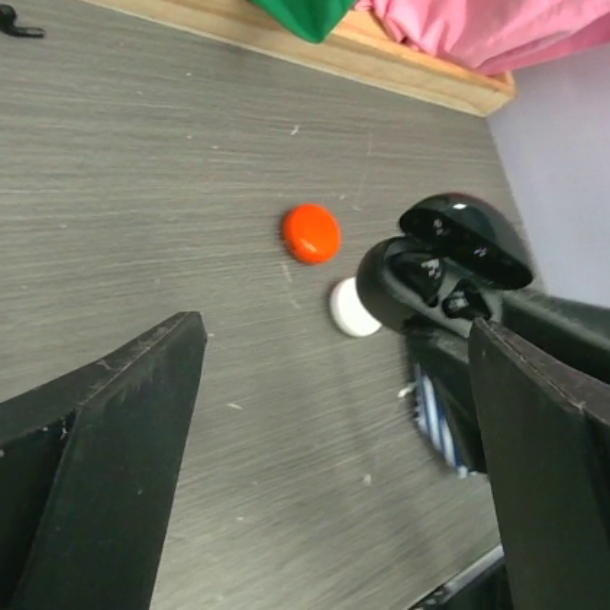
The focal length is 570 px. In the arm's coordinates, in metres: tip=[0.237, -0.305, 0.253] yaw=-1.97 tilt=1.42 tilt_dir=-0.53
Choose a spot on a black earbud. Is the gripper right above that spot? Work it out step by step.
Black earbud: pixel (2, 15)
Spot straight below the gripper: (60, 446)
Gap right in the picture ≈ -0.100 m
Gap up in the picture ≈ 0.247 m
Picture right, in the arm's axes = (cos(yaw), sin(yaw)) = (cos(-1.97), sin(-1.97)) = (-0.389, -0.921)
Picture up, in the arm's axes = (-sin(yaw), cos(yaw)) = (0.921, -0.389)
Move = gap right * picture right + gap up * picture up = -0.100 * (-0.389, -0.921) + 0.247 * (0.921, -0.389) = (0.266, -0.004) m
Goal = tip + move = (0.237, -0.305) + (0.266, -0.004) = (0.503, -0.309) m
Distance to move = sqrt(0.266^2 + (-0.004)^2) = 0.266 m
Lined up (within 0.02 m)? 0.266 >= 0.02, so no
